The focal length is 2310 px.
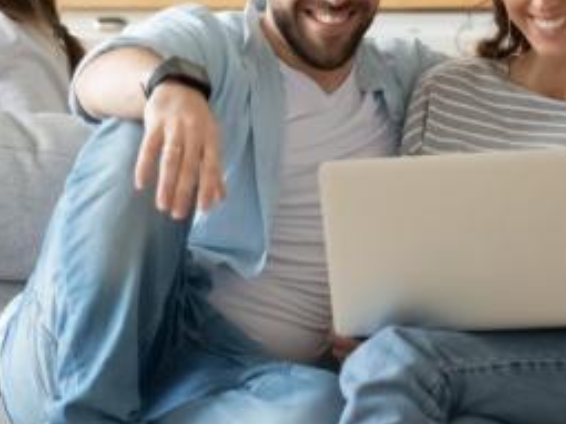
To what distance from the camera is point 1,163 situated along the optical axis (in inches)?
116

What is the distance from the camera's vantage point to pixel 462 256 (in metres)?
2.42

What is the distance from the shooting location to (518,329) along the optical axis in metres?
2.51

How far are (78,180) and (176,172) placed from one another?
27cm

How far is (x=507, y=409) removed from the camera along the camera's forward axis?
246cm

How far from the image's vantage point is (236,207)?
8.93 ft

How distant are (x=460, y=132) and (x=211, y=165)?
504 mm

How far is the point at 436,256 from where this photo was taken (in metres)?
2.42

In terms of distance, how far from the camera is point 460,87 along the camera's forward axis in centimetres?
285

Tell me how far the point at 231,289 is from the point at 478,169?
0.50m

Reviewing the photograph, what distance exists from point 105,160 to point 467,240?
451 mm

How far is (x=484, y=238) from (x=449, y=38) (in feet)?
9.74

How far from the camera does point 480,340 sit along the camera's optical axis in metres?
2.49

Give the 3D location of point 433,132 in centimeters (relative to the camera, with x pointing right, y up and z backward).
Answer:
(18, 10, -282)

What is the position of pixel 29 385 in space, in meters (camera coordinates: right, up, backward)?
(-0.29, -0.20, -2.65)

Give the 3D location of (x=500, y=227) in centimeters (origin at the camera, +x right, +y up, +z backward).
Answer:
(22, -2, -238)

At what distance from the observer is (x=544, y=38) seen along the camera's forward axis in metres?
2.78
